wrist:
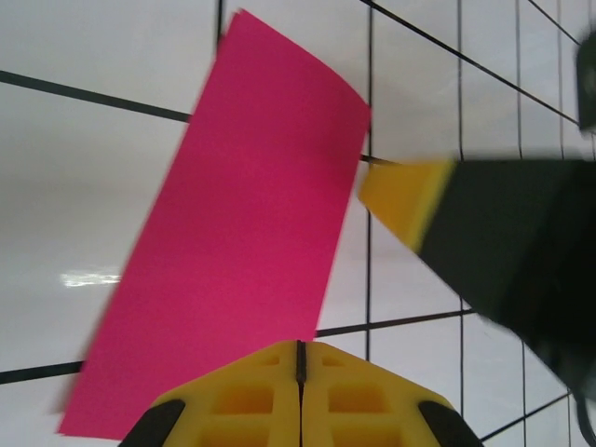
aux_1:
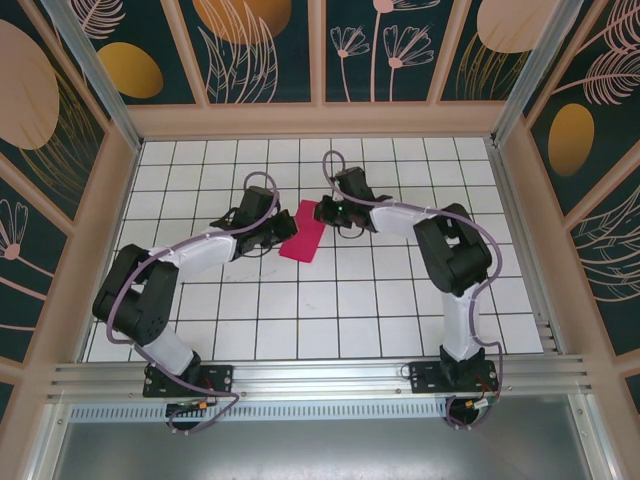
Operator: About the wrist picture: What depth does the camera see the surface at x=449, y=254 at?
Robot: 4.8 inches
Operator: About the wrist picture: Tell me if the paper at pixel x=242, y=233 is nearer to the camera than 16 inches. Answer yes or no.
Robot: yes
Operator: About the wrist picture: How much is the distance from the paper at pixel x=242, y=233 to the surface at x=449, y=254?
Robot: 3.6 inches
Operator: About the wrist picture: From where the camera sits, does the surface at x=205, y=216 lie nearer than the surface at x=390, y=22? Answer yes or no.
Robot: yes
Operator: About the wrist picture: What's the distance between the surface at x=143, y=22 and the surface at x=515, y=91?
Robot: 13.0 inches
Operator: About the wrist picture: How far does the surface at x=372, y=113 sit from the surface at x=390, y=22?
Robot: 2.7 inches
